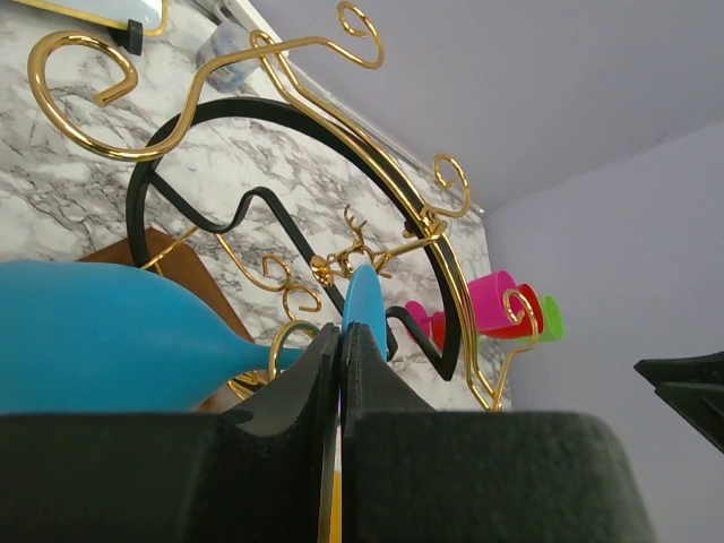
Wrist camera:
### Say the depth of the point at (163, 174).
45.3 centimetres

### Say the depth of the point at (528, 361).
97.2 centimetres

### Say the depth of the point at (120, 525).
2.9 centimetres

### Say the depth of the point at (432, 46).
67.1 centimetres

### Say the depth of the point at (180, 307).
18.7 centimetres

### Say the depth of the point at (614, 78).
73.9 centimetres

